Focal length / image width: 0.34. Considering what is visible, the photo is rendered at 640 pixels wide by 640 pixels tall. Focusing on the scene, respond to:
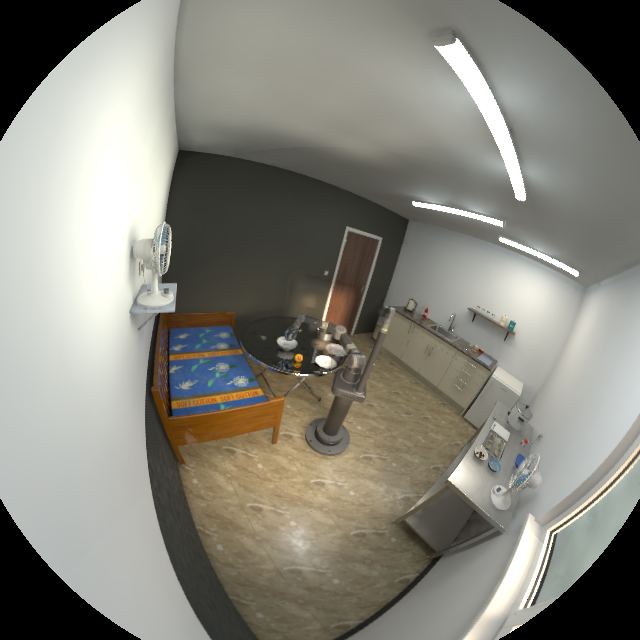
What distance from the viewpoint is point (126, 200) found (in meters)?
0.53

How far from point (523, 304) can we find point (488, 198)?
2.18 m

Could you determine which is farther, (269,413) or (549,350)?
(549,350)

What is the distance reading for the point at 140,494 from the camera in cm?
38.5

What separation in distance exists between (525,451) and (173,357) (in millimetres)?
3518

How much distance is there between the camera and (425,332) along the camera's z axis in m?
3.29

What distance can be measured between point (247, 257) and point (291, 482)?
2.58 meters

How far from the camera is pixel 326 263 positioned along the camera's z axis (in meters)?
3.40

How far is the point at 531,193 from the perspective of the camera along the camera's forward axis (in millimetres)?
749

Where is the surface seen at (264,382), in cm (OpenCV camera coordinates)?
(-70.2, 79.1, 265.9)

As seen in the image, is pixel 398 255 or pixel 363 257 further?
pixel 398 255

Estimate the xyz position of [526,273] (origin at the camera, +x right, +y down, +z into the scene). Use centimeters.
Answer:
(312.1, -70.3, 224.5)

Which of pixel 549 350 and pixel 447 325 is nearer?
pixel 549 350

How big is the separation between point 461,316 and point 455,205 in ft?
6.87

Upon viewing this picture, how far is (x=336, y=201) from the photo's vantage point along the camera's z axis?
2.96 metres

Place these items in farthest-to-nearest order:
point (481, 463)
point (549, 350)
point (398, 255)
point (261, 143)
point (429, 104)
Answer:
point (398, 255) → point (549, 350) → point (261, 143) → point (481, 463) → point (429, 104)

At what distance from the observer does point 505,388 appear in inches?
84.81

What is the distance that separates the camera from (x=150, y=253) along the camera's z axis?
777 millimetres

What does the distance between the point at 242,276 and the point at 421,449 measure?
312.1cm

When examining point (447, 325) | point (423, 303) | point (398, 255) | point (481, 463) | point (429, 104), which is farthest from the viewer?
point (398, 255)

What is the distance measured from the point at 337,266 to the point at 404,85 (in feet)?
10.06

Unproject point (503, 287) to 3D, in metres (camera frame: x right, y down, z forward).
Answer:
(2.879, -0.510, 2.599)

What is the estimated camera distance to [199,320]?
2545 mm
